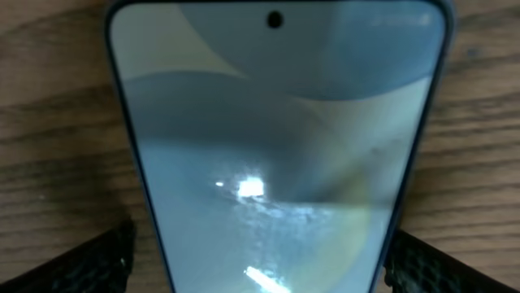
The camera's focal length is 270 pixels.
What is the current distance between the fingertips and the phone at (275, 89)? Roughly 0.057 m.
